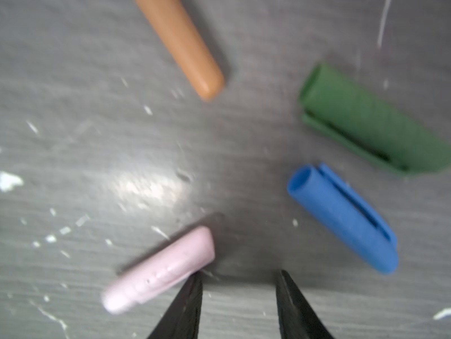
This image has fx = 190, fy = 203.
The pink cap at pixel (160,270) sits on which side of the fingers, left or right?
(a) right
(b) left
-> b
